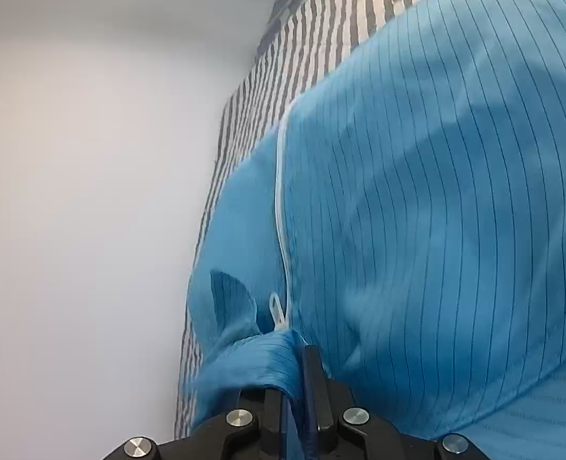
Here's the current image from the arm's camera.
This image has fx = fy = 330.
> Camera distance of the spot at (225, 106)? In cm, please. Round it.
Around 63 centimetres.
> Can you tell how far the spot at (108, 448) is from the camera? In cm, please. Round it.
That's 43 centimetres.
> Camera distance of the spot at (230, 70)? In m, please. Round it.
Approximately 0.65 metres.
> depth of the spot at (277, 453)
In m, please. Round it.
Roughly 0.06 metres from the viewpoint.
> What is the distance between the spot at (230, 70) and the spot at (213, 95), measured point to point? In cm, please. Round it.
8 centimetres
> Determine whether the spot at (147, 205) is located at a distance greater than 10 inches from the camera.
yes
